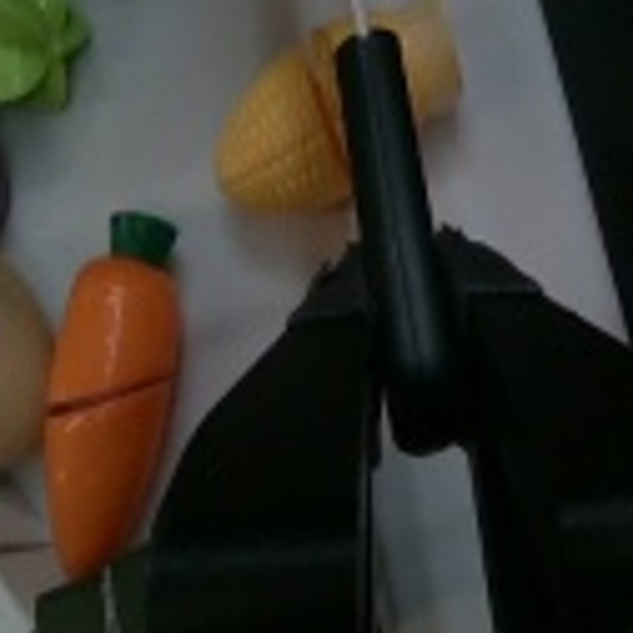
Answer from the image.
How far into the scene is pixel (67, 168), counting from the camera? ~28.7 cm
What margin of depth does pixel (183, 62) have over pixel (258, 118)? ~4.8 cm
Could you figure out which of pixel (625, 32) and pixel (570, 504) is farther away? Pixel (625, 32)
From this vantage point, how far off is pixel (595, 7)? ~25.2 cm
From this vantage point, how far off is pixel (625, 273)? ~23.7 cm
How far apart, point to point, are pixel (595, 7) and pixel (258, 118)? ~11.7 cm
